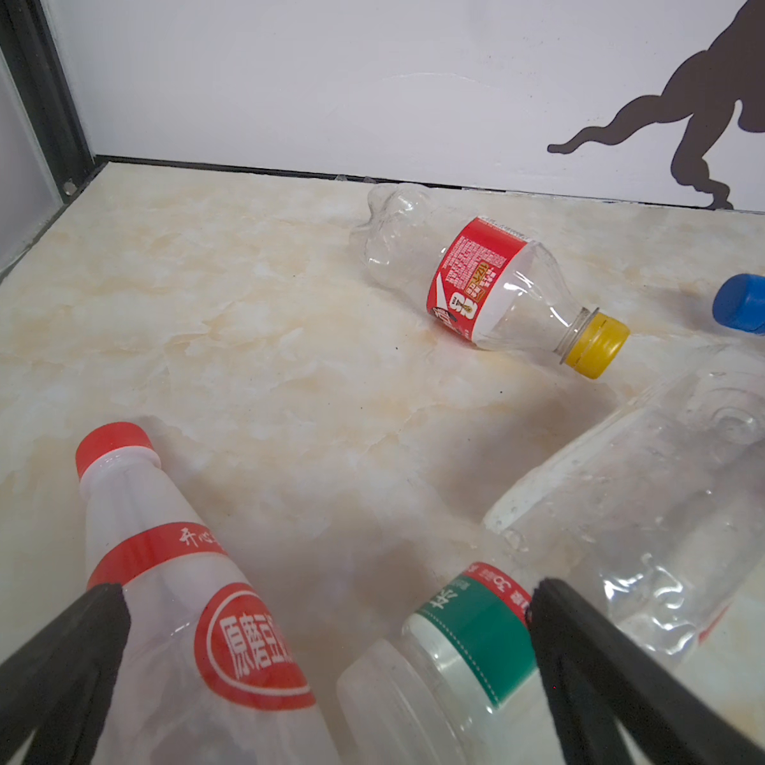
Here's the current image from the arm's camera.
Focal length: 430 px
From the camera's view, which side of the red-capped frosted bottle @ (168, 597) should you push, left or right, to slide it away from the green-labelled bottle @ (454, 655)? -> right
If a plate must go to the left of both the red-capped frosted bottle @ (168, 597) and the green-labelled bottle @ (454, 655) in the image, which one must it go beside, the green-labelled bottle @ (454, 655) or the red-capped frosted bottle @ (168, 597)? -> the red-capped frosted bottle
